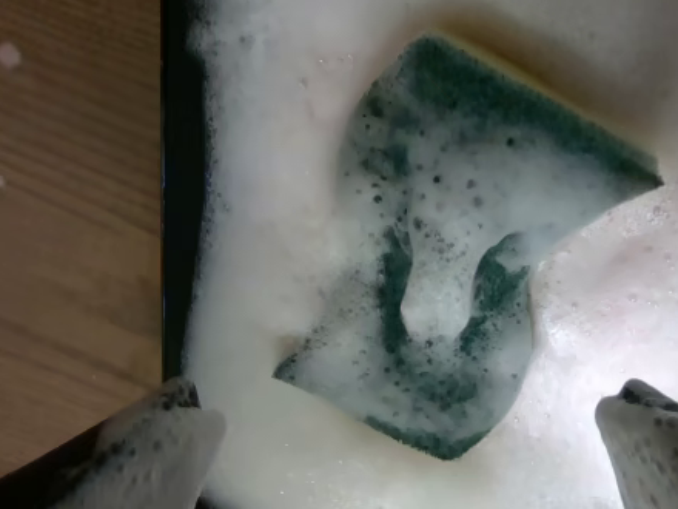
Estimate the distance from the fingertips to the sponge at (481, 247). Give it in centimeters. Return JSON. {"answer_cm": 5.3}
